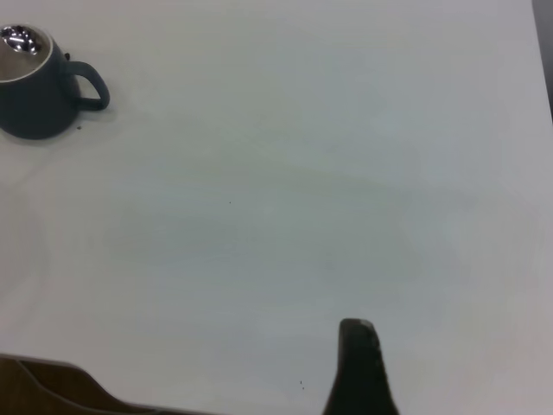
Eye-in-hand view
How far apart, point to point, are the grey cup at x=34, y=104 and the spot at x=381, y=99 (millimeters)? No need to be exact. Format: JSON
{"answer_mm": 365}

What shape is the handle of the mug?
A curved loop

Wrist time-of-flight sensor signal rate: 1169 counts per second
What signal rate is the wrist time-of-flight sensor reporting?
The sensor is reporting 1169 counts per second.

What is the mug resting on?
A plain, whitish tabletop

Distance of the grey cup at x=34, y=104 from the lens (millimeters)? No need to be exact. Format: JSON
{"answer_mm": 516}

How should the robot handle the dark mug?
Grip it firmly by its side or handle and keep it upright in case there is something inside.

